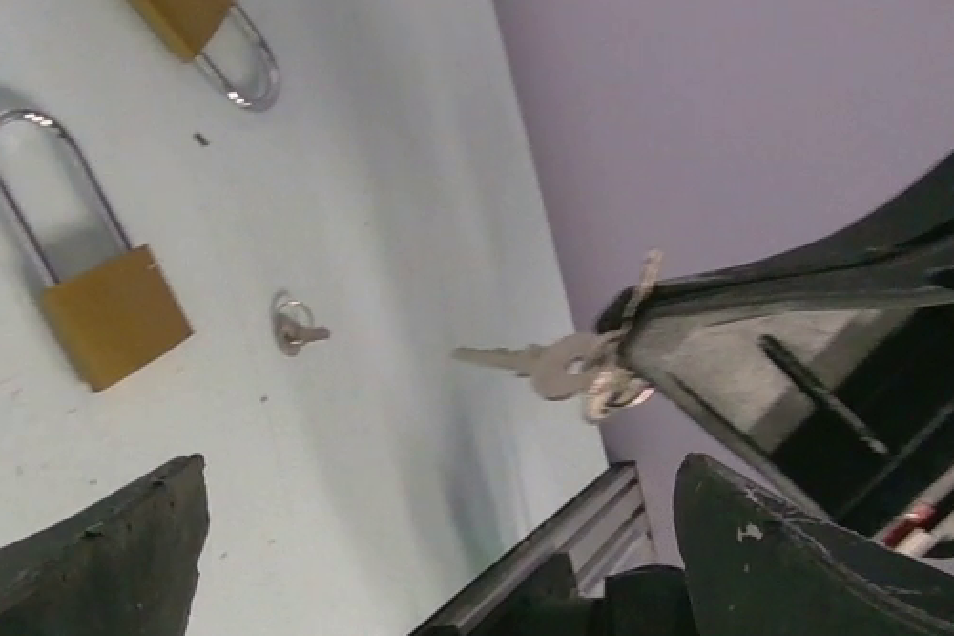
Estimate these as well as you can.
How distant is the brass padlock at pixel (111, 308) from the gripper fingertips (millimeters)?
approx. 236 mm
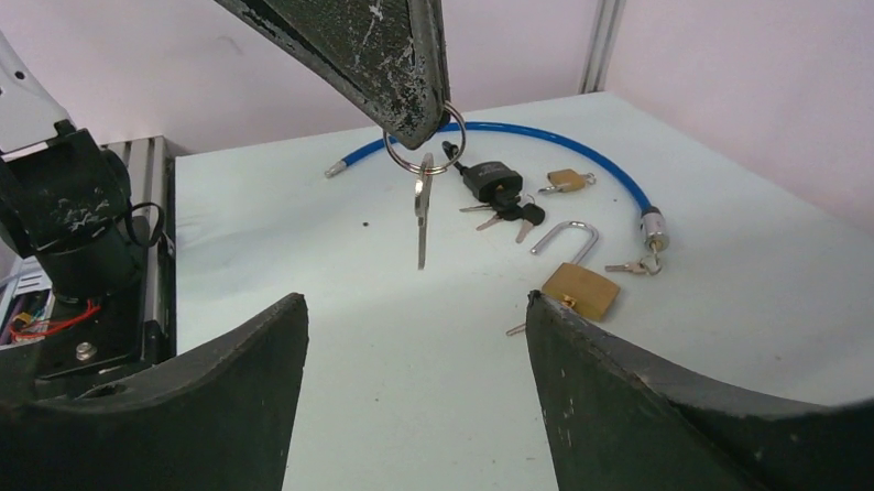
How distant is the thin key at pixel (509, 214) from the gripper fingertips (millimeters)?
approx. 388 mm
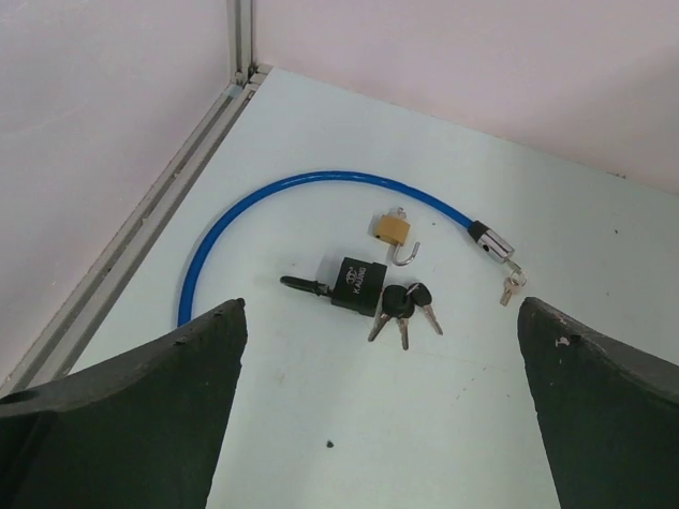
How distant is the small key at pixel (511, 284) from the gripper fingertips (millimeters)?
approx. 427 mm
